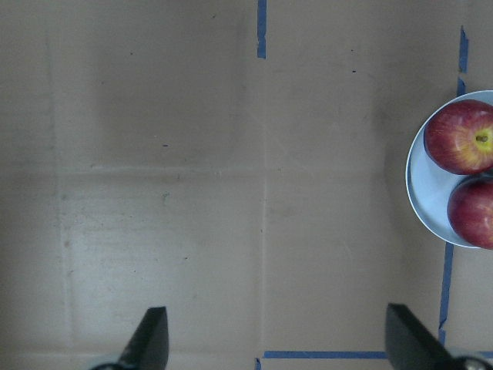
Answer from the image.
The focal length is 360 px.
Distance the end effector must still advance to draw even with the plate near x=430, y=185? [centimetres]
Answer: Approximately 27.0 cm.
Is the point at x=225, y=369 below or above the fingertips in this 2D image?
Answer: Below.
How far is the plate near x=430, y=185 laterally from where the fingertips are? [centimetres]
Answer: Right 20.2 cm.
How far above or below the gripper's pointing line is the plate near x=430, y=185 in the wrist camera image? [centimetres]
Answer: Up 3.1 cm.
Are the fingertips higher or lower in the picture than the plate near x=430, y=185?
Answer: Lower.
